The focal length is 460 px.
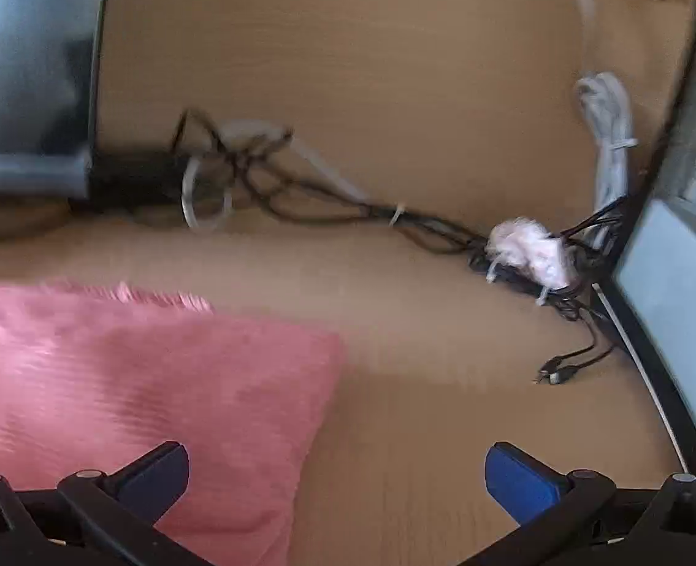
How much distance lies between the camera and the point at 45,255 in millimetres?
296

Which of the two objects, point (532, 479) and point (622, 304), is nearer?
point (532, 479)

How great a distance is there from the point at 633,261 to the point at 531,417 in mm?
158

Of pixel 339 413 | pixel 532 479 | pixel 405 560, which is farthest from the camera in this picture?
pixel 339 413

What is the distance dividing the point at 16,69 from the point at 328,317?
0.801ft

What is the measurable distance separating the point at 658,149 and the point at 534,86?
0.113 metres

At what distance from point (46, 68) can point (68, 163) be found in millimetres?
55

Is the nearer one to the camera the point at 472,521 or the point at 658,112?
the point at 472,521

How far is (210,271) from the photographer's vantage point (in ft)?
1.018

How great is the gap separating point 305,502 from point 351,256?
0.208 meters

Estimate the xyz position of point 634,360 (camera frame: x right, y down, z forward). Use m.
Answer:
(0.200, 0.048, 0.269)

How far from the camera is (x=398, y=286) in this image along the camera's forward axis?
33.3 cm

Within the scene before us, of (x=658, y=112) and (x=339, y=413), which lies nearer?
(x=339, y=413)

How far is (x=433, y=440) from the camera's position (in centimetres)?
22.5

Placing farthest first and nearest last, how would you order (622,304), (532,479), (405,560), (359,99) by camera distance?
(359,99) → (622,304) → (405,560) → (532,479)

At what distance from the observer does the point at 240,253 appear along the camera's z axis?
0.334 m

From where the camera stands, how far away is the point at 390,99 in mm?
355

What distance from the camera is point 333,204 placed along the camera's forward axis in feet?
1.287

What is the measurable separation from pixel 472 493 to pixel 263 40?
356 millimetres

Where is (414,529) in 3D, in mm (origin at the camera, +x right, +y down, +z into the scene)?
(30, 109, 181)

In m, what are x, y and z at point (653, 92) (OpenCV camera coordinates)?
(0.261, -0.173, 0.305)

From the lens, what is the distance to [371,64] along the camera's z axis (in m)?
0.340

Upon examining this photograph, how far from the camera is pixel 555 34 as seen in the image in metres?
0.303
